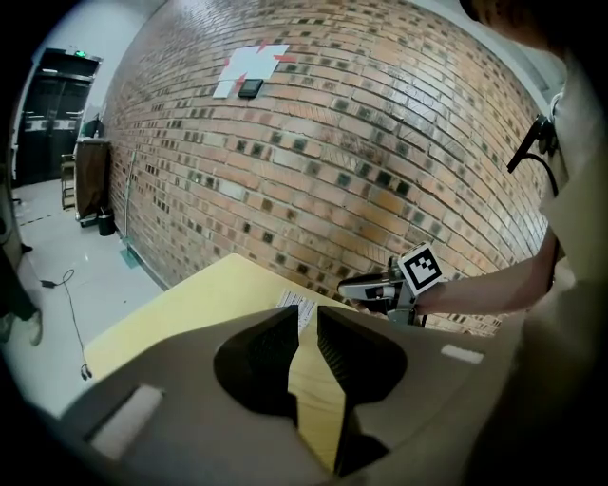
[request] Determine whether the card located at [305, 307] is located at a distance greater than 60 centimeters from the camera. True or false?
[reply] False
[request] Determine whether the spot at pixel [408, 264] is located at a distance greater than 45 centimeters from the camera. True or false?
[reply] False
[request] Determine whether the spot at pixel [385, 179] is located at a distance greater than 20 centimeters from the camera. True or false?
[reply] True
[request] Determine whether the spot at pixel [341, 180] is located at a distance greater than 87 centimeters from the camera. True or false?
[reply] False
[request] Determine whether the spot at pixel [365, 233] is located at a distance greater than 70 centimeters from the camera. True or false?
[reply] False
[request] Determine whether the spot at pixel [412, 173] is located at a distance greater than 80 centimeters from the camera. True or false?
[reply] False
